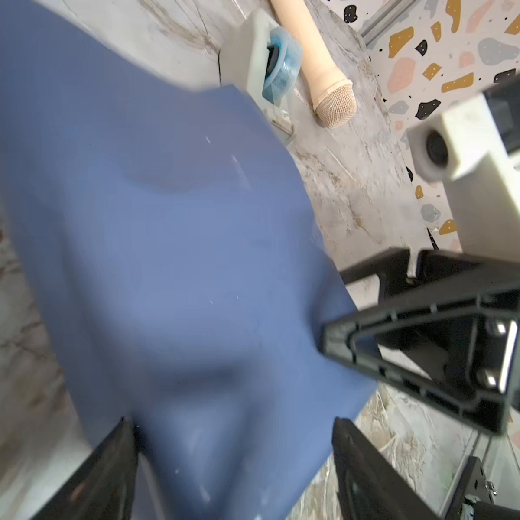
- What forward distance along the gripper's pointing direction separates the fingertips from the paper at (151, 251)?
1: 61 mm
2: 24 mm
3: 38 mm
4: 15 mm
- 3: 38 mm
- If you want to line up with the paper at (151, 251), is it a left or a right move?
1: left
2: right
- 1: left
- What vertical jog, in the gripper's own frame, puts the fingertips in line with the paper at (151, 251)?
1: up by 47 mm
2: down by 47 mm
- 1: up by 47 mm
